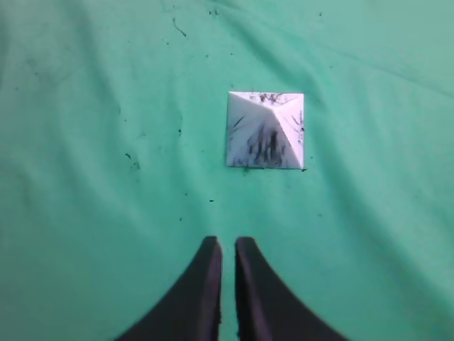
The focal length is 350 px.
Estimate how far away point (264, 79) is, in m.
0.290
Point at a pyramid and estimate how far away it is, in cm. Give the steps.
Location: (265, 126)
Endpoints: (227, 129), (303, 131)
Span in pixels = √((303 − 227)² + (131 − 129)²) = 76 px
Actual span ≈ 6.1 cm
Depth = focal length × actual span ÷ span in pixels = 350 × 6.1 ÷ 76 = 28.1 cm
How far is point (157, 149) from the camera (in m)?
0.285
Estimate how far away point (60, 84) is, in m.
0.294
